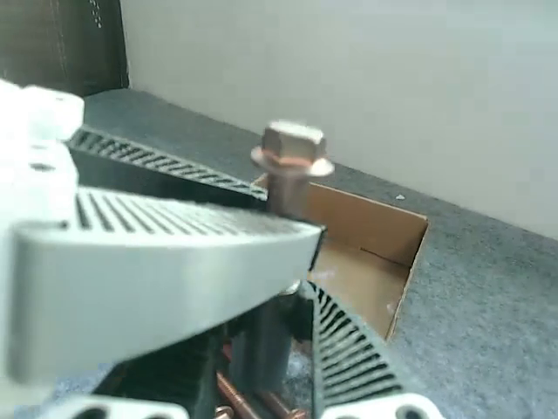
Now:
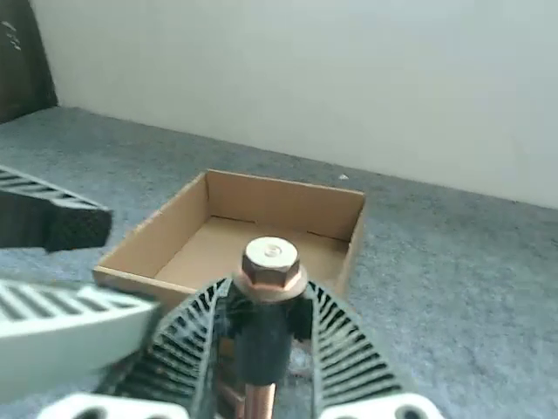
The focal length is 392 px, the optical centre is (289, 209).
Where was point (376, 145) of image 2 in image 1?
[439, 169]
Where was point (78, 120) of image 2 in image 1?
[145, 103]
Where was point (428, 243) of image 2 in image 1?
[486, 281]
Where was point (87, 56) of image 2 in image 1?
[163, 43]
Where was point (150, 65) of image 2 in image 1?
[222, 60]
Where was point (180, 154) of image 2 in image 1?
[238, 150]
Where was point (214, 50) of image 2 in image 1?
[289, 53]
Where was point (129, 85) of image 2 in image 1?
[199, 77]
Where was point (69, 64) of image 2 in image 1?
[144, 48]
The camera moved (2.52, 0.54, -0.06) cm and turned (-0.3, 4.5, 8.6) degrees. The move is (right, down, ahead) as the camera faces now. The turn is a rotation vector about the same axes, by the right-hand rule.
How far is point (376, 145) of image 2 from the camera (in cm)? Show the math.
Match in image 1: (439, 169)
Lens distortion: small
With the camera's turn undone = (439, 169) rotated by (0.3, -4.5, -8.6) degrees = (397, 149)
Parallax in x = 397 - 376 = 21 px
Pixels from centre = 397 - 289 = 108 px
Depth = (focal length * move right - pixels from centre * move ahead) / parallax = (392 * 2.52 - 108 * (-0.06)) / 21 = (987.84 - (-6.48)) / 21 = 994.32 / 21 = 47.3 cm
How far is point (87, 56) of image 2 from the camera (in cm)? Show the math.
Match in image 1: (163, 43)
Lens distortion: small
With the camera's turn undone = (163, 43) rotated by (0.3, -4.5, -8.6) degrees = (103, 59)
Parallax in x = 103 - 87 = 16 px
Pixels from centre = 103 - 289 = -186 px
Depth = (focal length * move right - pixels from centre * move ahead) / parallax = (392 * 2.52 - (-186) * (-0.06)) / 16 = (987.84 - 11.16) / 16 = 976.68 / 16 = 61.0 cm
